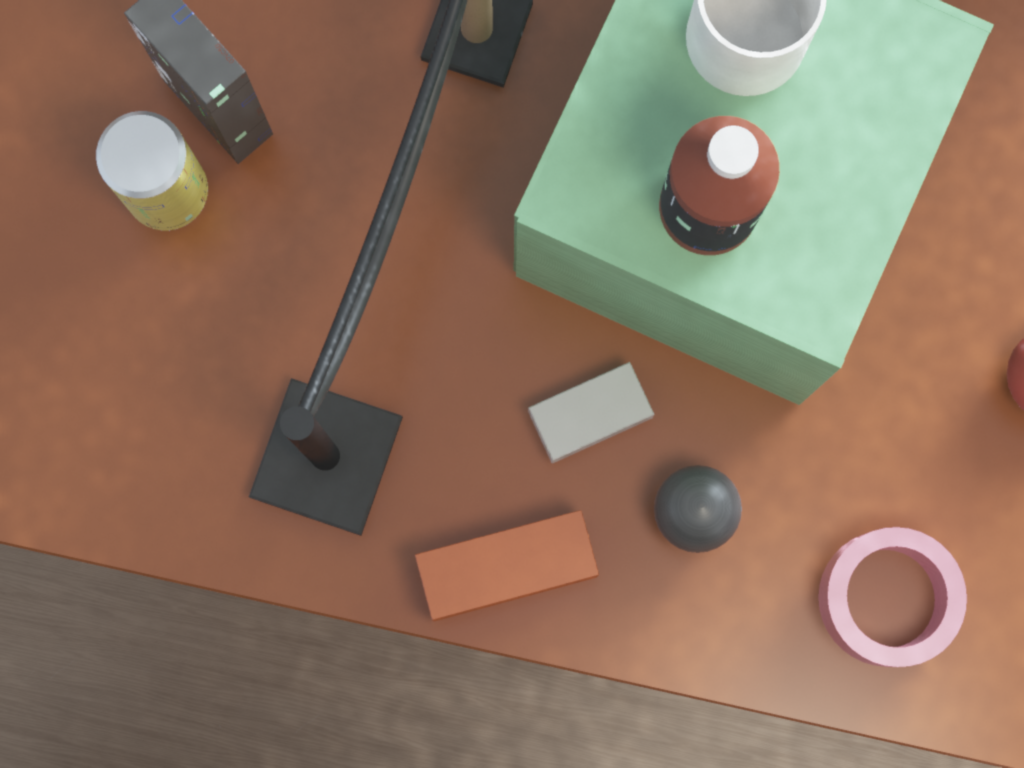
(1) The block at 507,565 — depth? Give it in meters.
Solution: I'd say 1.56 meters.
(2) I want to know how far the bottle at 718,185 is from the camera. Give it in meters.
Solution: I'd say 1.30 meters.
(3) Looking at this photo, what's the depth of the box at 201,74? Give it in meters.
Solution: Close to 1.48 meters.
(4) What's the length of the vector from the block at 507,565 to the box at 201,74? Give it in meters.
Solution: Roughly 0.43 meters.
